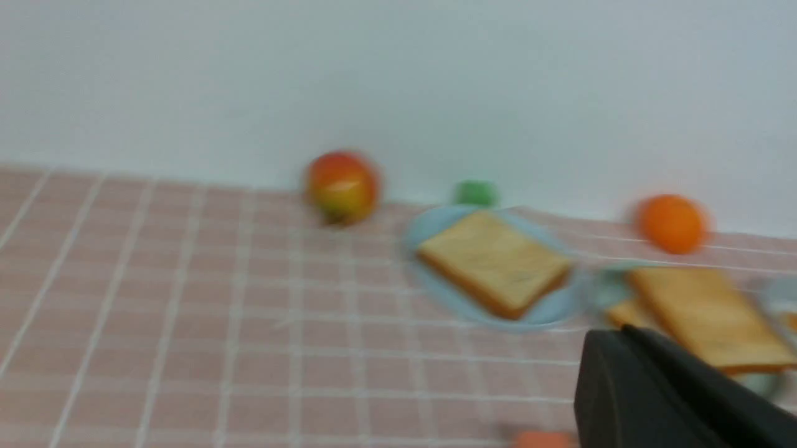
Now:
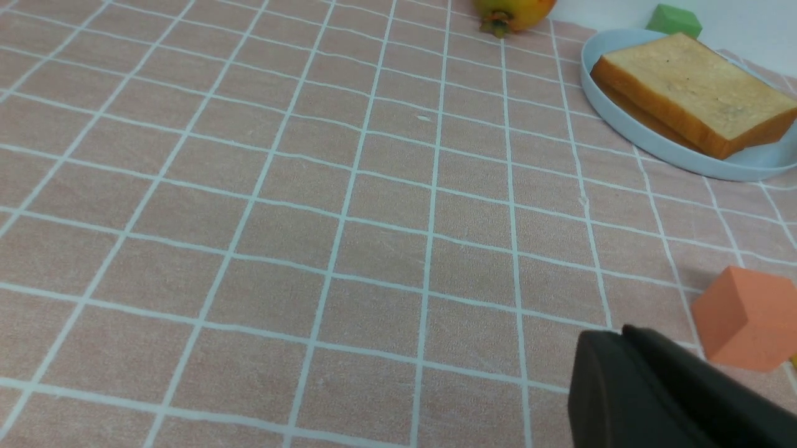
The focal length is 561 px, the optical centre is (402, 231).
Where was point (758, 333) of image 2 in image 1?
out of view
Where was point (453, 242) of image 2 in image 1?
[313, 445]
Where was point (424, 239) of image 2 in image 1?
[289, 447]
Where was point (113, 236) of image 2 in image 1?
out of view
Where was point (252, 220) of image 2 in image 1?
out of view
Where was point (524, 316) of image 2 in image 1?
out of view
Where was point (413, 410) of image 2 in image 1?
out of view
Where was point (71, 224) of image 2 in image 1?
out of view
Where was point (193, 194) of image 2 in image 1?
out of view
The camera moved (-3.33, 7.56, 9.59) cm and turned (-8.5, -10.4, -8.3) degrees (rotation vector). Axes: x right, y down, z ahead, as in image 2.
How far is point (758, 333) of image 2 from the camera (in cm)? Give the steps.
Match in image 1: out of view, so can't triangulate
Estimated depth ≈ 26.7 cm
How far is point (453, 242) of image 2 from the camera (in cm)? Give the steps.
Match in image 1: (313, 445)
Lens distortion: small
With the camera's turn undone = (313, 445) rotated by (8.5, 10.4, 8.3) degrees = (395, 345)
Disparity in y = 345 - 242 = 103 px
Pixels from centre = 345 - 231 = 114 px
Depth = (focal length × move down - pixels from centre × move ahead) / disparity = (561 × 7.56 - 114 × 9.59) / 103 = (4241.16 - 1093.26) / 103 = 3147.9 / 103 = 30.6 cm
